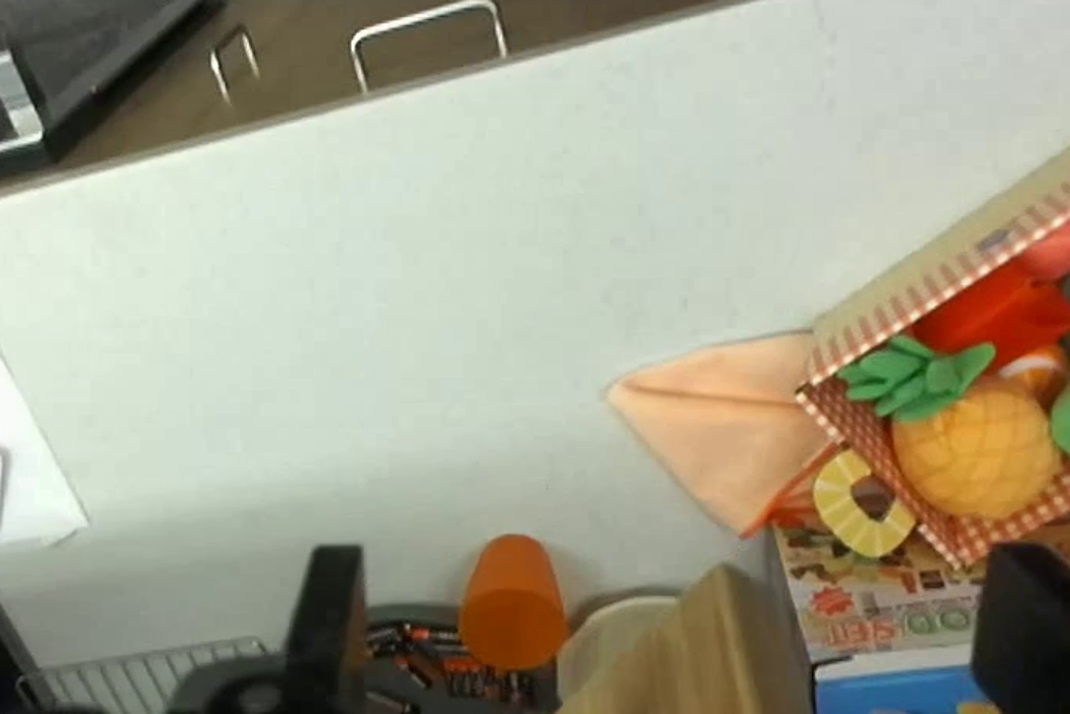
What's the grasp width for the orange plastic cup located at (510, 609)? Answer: Roughly 7.1 centimeters
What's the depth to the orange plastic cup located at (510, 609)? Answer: Roughly 81.9 centimeters
